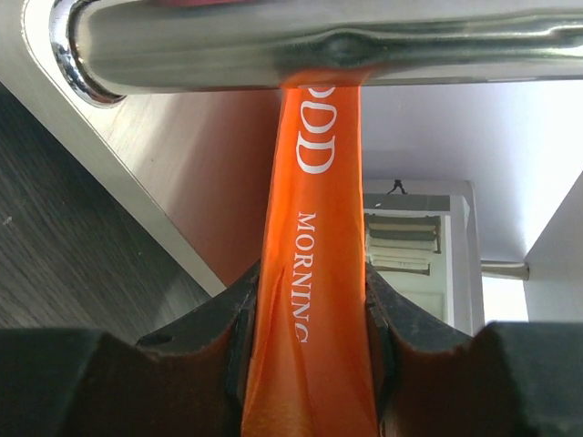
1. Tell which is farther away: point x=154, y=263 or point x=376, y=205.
Point x=376, y=205.
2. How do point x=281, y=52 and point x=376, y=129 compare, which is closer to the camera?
Point x=281, y=52.
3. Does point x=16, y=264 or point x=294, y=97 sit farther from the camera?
Point x=16, y=264.
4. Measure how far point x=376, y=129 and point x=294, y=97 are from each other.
13.1 in.
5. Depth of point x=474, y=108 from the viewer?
15.7 in.
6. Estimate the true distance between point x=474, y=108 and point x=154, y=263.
13.6 in.
